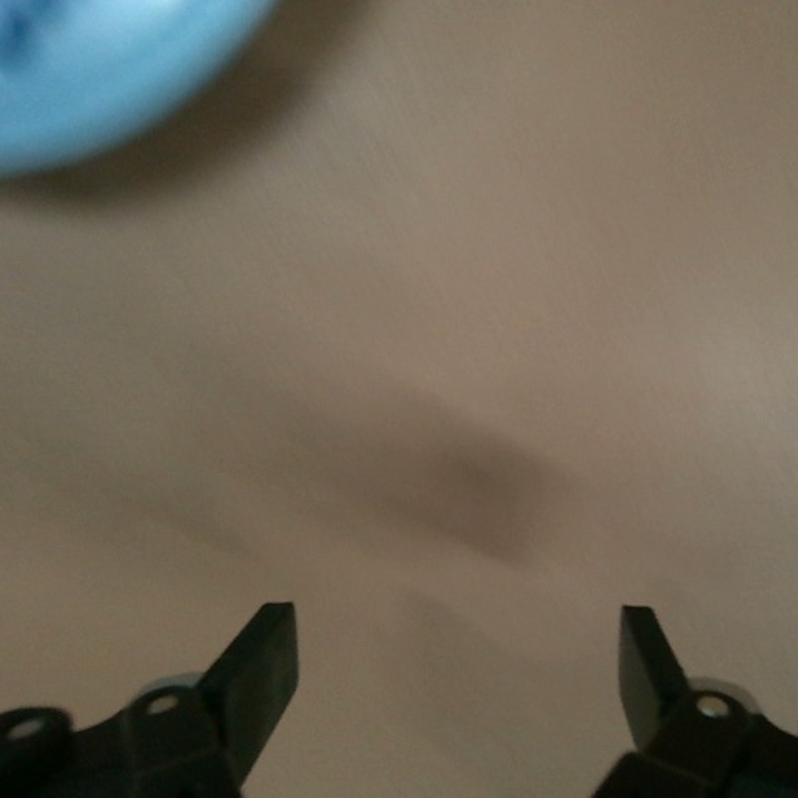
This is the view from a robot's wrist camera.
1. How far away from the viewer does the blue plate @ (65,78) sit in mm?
164
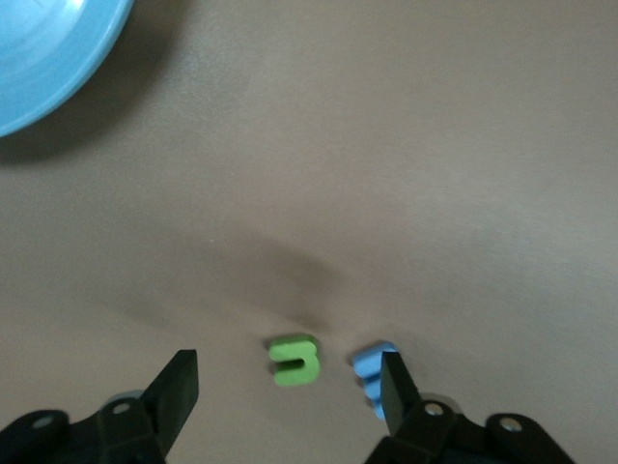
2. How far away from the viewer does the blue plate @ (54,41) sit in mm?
155
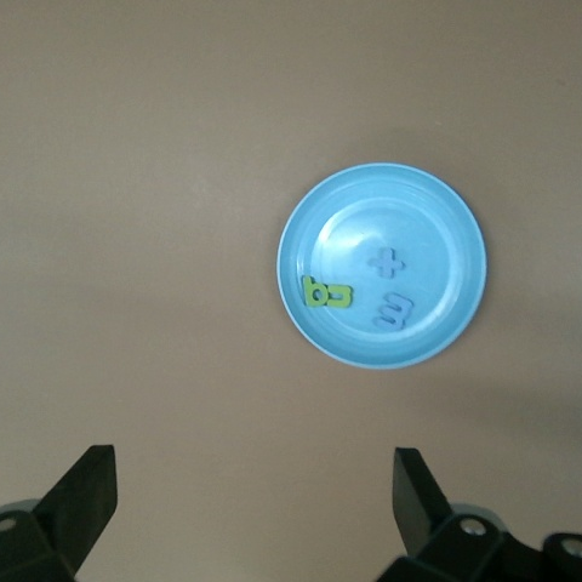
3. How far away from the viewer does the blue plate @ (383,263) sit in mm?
469
